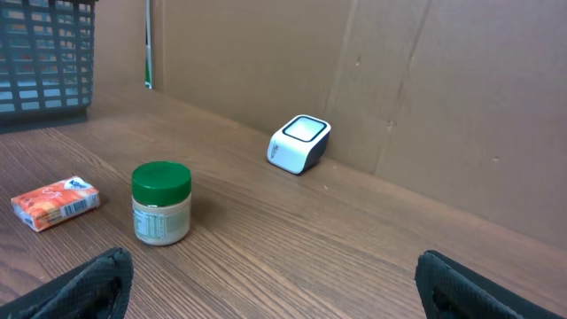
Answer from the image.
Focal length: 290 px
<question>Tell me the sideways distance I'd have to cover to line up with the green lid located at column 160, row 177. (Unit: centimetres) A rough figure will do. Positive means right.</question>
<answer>-14</answer>
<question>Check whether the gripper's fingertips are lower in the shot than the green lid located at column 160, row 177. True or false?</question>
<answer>true</answer>
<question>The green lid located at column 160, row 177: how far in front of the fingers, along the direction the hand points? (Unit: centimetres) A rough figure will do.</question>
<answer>22</answer>
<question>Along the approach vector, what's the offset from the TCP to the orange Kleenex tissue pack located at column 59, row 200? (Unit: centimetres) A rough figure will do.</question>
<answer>23</answer>
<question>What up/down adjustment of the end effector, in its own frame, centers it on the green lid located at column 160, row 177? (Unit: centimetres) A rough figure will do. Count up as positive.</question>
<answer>-9</answer>
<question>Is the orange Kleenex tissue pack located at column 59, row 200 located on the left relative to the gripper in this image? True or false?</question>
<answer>true</answer>
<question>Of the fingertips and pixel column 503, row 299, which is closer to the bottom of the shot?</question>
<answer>pixel column 503, row 299</answer>
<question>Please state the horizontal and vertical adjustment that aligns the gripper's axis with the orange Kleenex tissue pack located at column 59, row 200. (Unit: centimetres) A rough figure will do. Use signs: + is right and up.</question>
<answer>(-28, -12)</answer>
